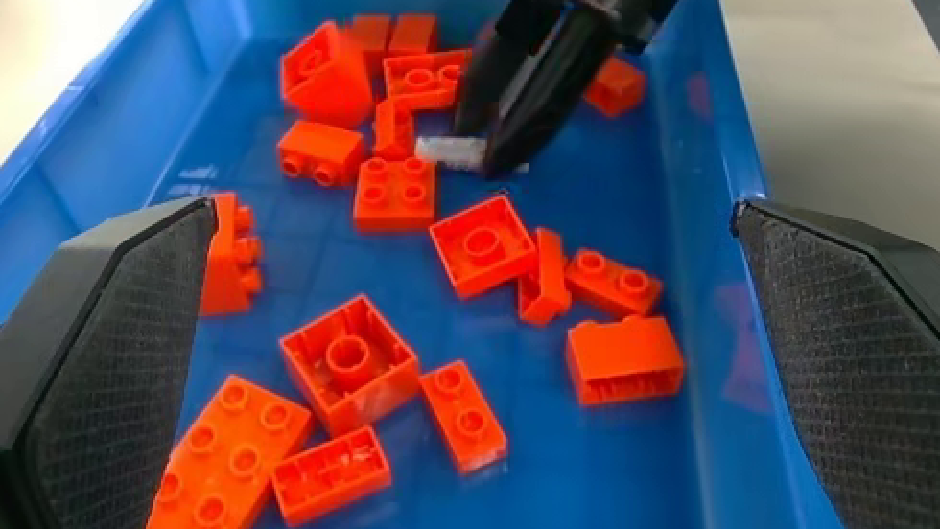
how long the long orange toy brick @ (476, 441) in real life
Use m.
Around 0.030 metres long.
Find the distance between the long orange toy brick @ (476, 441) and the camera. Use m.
Estimated at 0.208 metres.
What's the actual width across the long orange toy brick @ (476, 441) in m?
0.015 metres, roughly.
